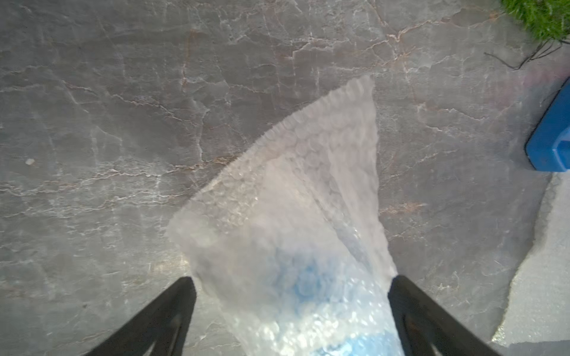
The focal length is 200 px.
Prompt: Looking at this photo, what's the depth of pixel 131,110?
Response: 5.7 in

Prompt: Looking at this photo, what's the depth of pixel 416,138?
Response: 8.3 in

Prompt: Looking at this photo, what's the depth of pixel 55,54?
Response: 5.1 in

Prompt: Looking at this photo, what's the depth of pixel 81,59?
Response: 5.2 in

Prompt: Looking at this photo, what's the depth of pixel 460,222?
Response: 9.7 in

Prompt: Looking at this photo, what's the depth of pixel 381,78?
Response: 7.5 in

